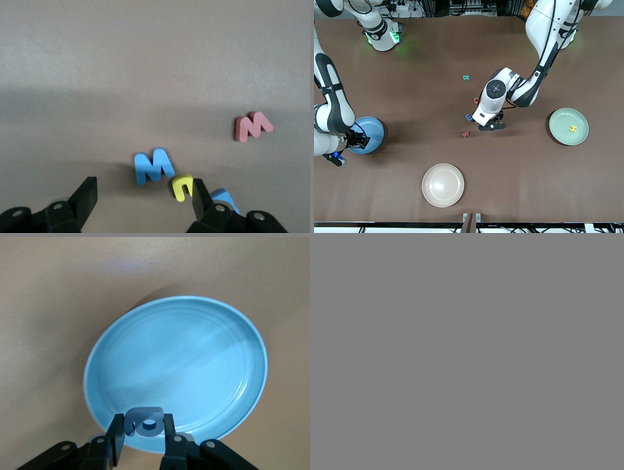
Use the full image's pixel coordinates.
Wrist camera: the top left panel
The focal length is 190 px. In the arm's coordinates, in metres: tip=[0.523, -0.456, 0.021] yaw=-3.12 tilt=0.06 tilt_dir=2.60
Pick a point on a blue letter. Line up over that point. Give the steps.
Blue letter: at (154, 166)
Spot straight below the gripper: (145, 178)
Offset right in the image ≈ 0.009 m
Offset up in the image ≈ 0.013 m
Image right, in the arm's axes = (cos(yaw), sin(yaw)) = (cos(-3.12), sin(-3.12)) = (-1.000, -0.022)
Image up, in the arm's axes = (-sin(yaw), cos(yaw)) = (0.022, -1.000)
Move = offset right × image right + offset up × image up = 0.009 × (-1.000, -0.022) + 0.013 × (0.022, -1.000) = (-0.009, -0.013) m
Target = tip + move = (0.523, -0.456) + (-0.009, -0.013) = (0.514, -0.469) m
Distance to move = √((-0.009)² + (-0.013)²) = 0.016 m
Lined up already (within 0.02 m)? 0.016 < 0.02, so yes
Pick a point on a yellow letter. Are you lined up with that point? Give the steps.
Yellow letter: at (178, 187)
Spot straight below the gripper: (145, 178)
Offset right in the image ≈ 0.034 m
Offset up in the image ≈ -0.011 m
Image right, in the arm's axes = (cos(yaw), sin(yaw)) = (cos(-3.12), sin(-3.12)) = (-1.000, -0.022)
Image up, in the arm's axes = (-sin(yaw), cos(yaw)) = (0.022, -1.000)
Move = offset right × image right + offset up × image up = 0.034 × (-1.000, -0.022) + (-0.011) × (0.022, -1.000) = (-0.034, 0.010) m
Target = tip + move = (0.523, -0.456) + (-0.034, 0.010) = (0.489, -0.446) m
Distance to move = √((-0.034)² + 0.010²) = 0.035 m
Lined up (within 0.02 m)? 0.035 ≥ 0.02, so no
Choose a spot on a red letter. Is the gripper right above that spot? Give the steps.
Red letter: at (252, 127)
Spot straight below the gripper: (145, 178)
Offset right in the image ≈ 0.108 m
Offset up in the image ≈ 0.050 m
Image right, in the arm's axes = (cos(yaw), sin(yaw)) = (cos(-3.12), sin(-3.12)) = (-1.000, -0.022)
Image up, in the arm's axes = (-sin(yaw), cos(yaw)) = (0.022, -1.000)
Move = offset right × image right + offset up × image up = 0.108 × (-1.000, -0.022) + 0.050 × (0.022, -1.000) = (-0.107, -0.052) m
Target = tip + move = (0.523, -0.456) + (-0.107, -0.052) = (0.416, -0.508) m
Distance to move = √((-0.107)² + (-0.052)²) = 0.119 m
Lined up (within 0.02 m)? 0.119 ≥ 0.02, so no
